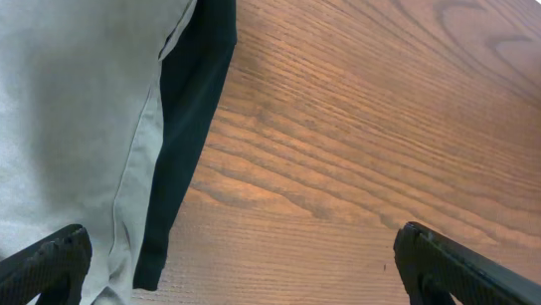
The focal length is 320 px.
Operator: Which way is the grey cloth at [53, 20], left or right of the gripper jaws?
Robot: Left.
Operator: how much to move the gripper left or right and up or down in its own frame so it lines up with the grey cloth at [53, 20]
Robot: Left by 10.6 centimetres, up by 4.7 centimetres.
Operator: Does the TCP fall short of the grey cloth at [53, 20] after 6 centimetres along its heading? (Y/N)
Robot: Y.
